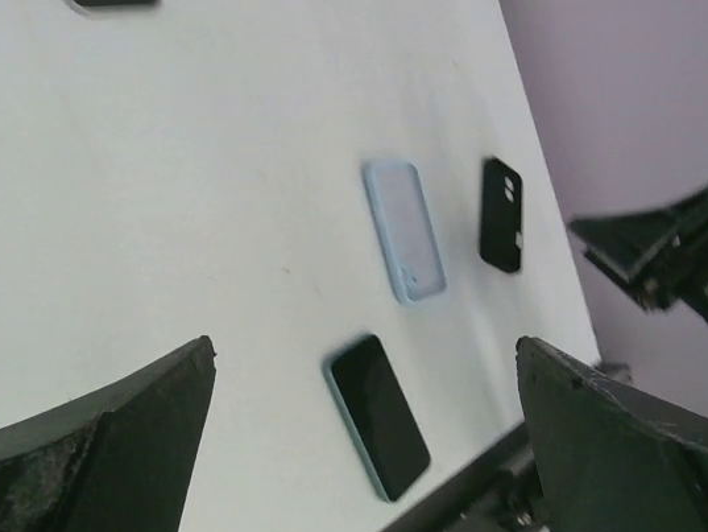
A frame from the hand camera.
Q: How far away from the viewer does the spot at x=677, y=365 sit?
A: 78.2 cm from the camera.
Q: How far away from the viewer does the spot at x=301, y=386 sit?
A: Around 42.6 cm.
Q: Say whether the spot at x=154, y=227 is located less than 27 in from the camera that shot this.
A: yes
